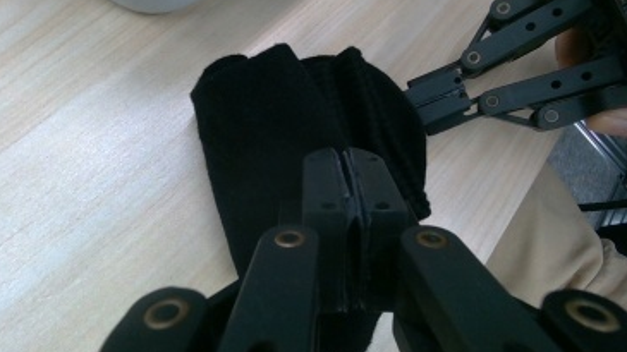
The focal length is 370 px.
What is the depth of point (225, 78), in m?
0.138
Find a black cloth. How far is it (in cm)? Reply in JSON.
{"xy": [284, 107], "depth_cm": 12.0}
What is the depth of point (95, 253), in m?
0.137
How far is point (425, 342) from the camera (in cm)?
6.6
